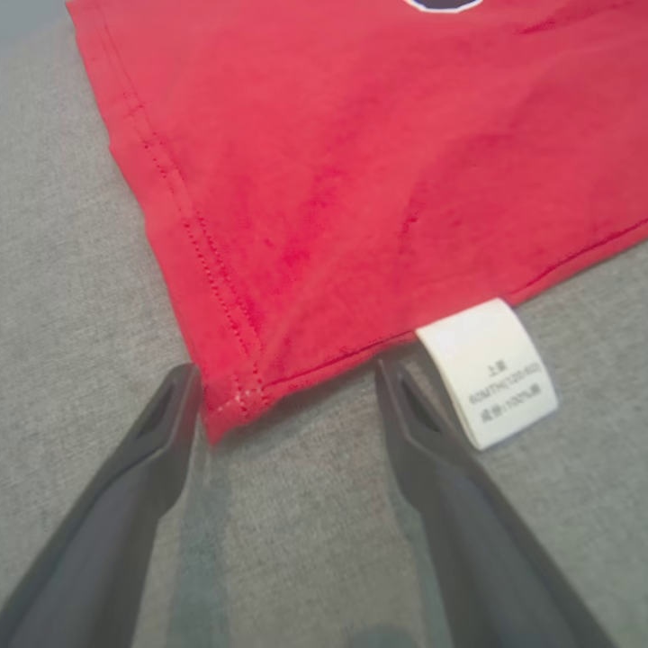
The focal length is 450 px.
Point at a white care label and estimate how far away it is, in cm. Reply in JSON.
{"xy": [490, 373], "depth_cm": 10.4}
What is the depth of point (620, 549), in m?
0.098
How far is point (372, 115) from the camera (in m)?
0.152
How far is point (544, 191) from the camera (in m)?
0.128
